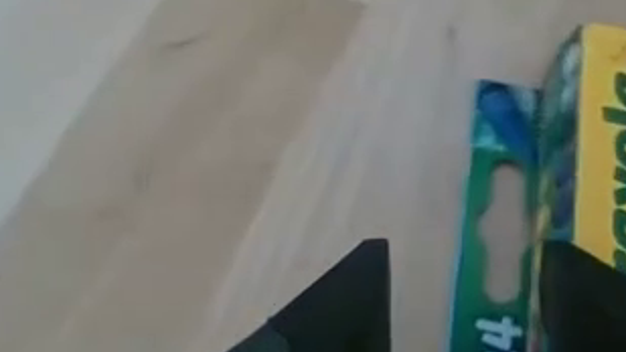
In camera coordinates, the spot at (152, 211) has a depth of 5.5in.
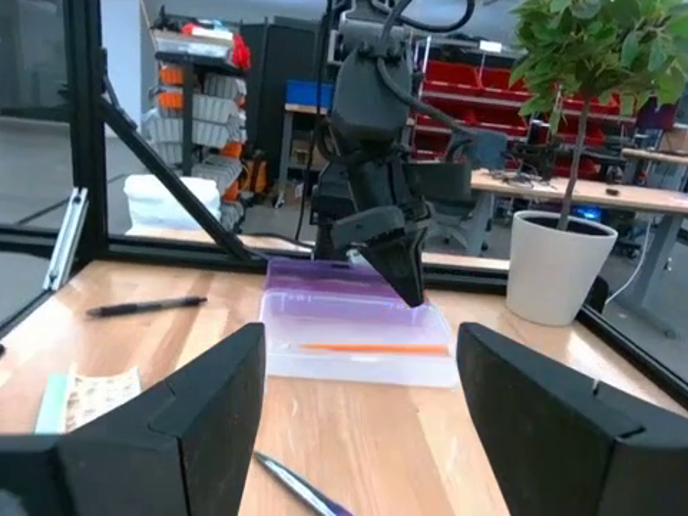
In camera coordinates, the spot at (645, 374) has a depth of 22.1in.
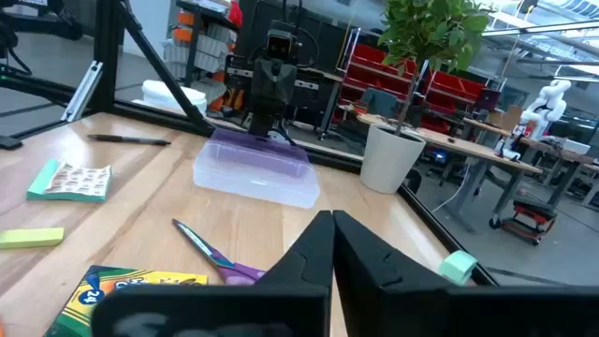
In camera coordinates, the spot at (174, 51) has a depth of 98.4in.
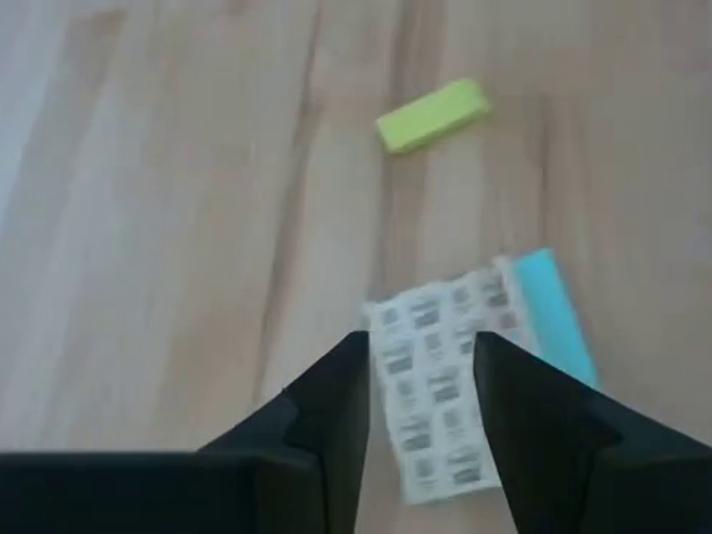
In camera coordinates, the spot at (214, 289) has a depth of 9.2in.
